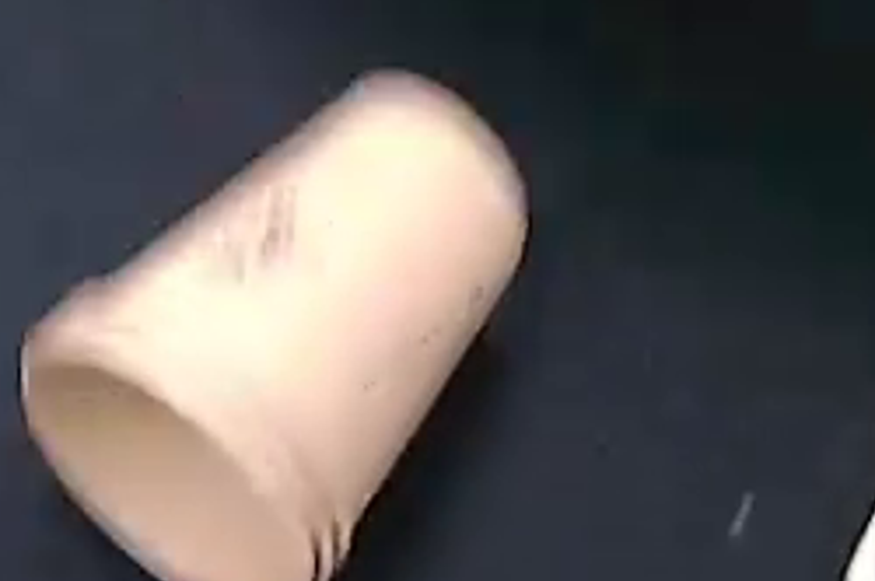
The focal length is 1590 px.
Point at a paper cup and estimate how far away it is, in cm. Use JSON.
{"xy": [229, 390], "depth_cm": 31.3}
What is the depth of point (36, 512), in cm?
36.6
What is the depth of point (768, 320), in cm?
41.6
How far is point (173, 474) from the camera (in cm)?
35.5
